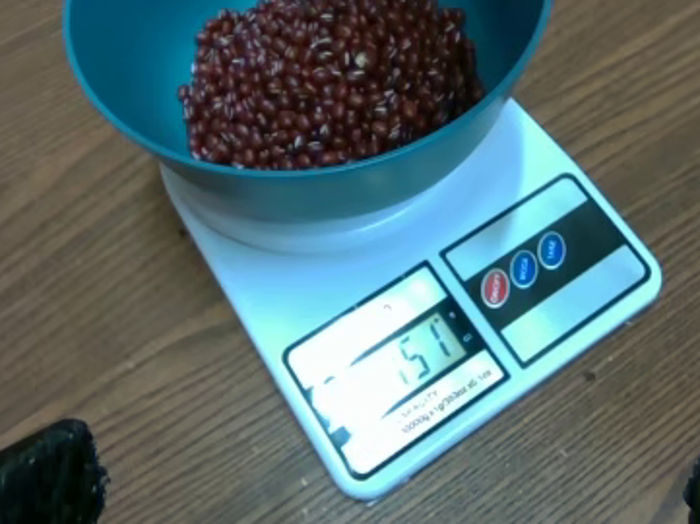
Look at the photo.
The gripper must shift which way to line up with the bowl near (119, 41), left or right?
left
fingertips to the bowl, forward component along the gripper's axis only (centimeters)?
17.2
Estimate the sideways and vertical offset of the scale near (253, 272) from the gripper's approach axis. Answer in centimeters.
left 6.2, down 5.3
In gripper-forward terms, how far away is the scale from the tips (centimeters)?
15.0
